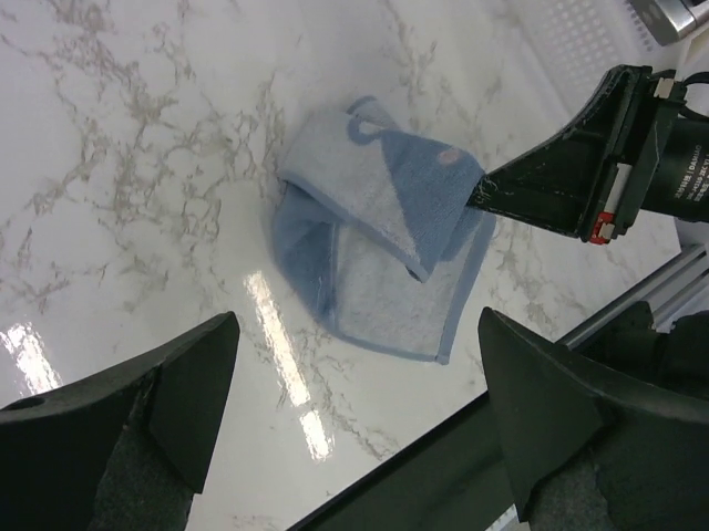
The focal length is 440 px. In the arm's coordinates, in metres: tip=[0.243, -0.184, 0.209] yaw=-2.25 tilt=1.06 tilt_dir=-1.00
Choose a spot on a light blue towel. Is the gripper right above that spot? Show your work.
Light blue towel: at (380, 243)
Going straight down, the gripper lands at: (229, 315)
Error right in the image ≈ 0.081 m
Error up in the image ≈ 0.048 m
Image right, in the arm's axes = (cos(yaw), sin(yaw)) = (cos(-2.25), sin(-2.25)) = (-0.628, -0.778)
Image up, in the arm's axes = (-sin(yaw), cos(yaw)) = (0.778, -0.628)
Move = error right × image right + error up × image up = 0.081 × (-0.628, -0.778) + 0.048 × (0.778, -0.628) = (-0.014, -0.093) m
New position = tip + move = (0.243, -0.184) + (-0.014, -0.093) = (0.229, -0.277) m
Length of the move = √((-0.014)² + (-0.093)²) = 0.094 m
Lined up (within 0.02 m)? 0.094 ≥ 0.02, so no
